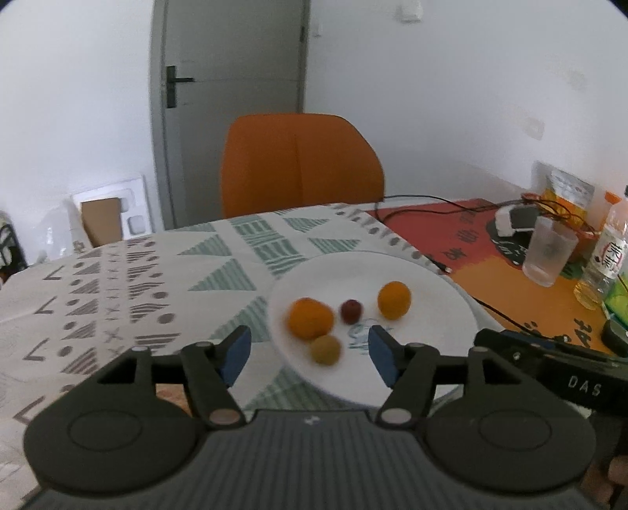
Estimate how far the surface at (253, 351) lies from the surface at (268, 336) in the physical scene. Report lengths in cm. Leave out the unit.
2.3
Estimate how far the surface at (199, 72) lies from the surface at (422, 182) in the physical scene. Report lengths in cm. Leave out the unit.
123.8
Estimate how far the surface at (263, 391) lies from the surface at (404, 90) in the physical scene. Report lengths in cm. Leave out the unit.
110.3
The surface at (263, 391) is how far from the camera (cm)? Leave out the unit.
22.4
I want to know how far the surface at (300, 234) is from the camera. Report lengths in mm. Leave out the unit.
446
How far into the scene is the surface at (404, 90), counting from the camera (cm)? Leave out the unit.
92.5
